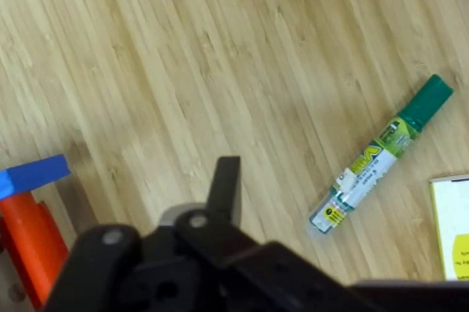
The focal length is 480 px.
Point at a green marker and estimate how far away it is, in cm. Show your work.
Location: (350, 188)
Edge pixels: (315, 227), (444, 83)
Apparent span = sqrt((444 - 315)**2 + (227 - 83)**2) = 193 px
Physical span ~ 12.5 cm
Distance = focal length * physical span / apparent span = 480 * 12.5 / 193 = 31.1 cm
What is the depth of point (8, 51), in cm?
36.5
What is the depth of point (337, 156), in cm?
33.5
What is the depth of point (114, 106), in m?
0.355
